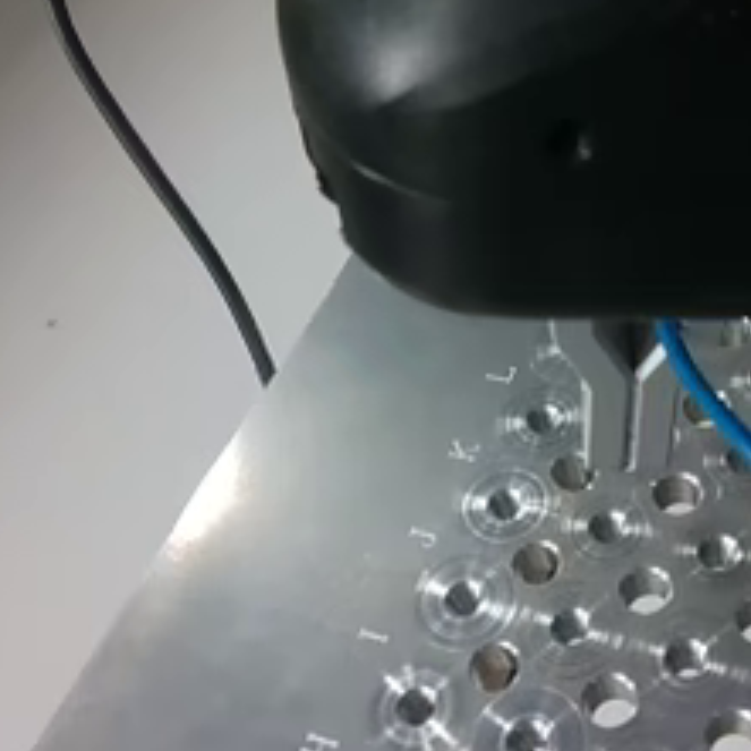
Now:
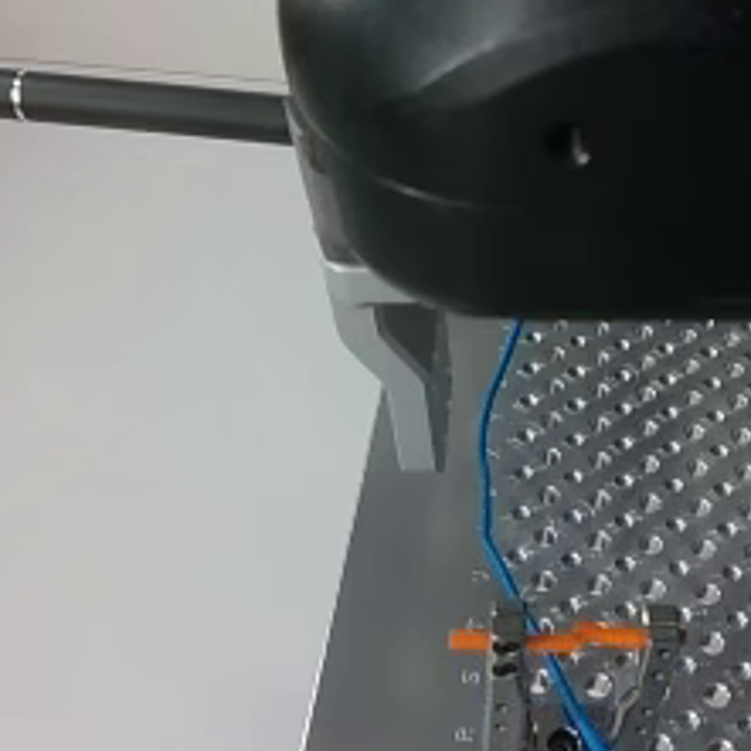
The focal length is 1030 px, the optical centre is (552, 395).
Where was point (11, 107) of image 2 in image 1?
out of view
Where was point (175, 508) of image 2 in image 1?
out of view
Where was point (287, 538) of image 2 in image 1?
out of view
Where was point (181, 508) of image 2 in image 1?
out of view
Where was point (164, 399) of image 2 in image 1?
out of view
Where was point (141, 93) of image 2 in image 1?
out of view
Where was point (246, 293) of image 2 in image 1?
out of view
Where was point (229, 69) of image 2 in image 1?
out of view
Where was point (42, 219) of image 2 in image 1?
out of view
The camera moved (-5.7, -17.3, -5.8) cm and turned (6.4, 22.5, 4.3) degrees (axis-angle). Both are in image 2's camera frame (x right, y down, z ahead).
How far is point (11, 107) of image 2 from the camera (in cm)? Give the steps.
In image 1: out of view, so can't triangulate
Depth by eye ≈ 62.3 cm
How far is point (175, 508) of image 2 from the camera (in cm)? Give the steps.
In image 1: out of view, so can't triangulate
Depth by eye ≈ 39.4 cm
